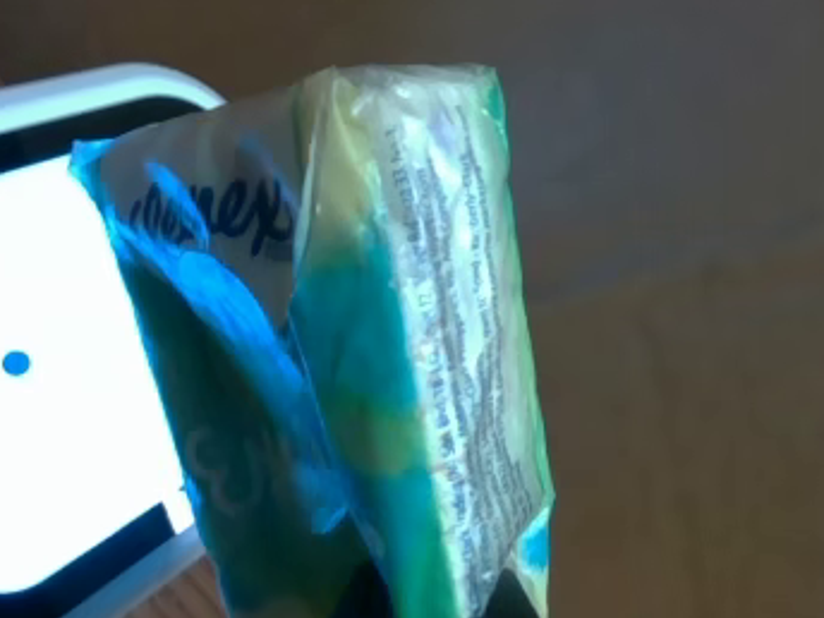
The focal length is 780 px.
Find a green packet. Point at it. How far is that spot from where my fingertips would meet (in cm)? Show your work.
Where the fingertips would meet: at (456, 608), depth ~ 9.5 cm
Green packet: at (307, 204), depth ~ 7.0 cm
Ahead = object depth - fingertip depth = 7.0 - 9.5 = -2.5 cm
Right of the fingertips ~ -1.3 cm
Down from the fingertips ~ -4.5 cm
Distance = sqrt(ahead**2 + right**2 + down**2) = sqrt((-2.5)**2 + (-1.3)**2 + (-4.5)**2) = 5.3 cm
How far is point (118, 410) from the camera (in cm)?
13.5
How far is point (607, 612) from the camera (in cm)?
24.9
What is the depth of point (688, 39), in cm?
17.5
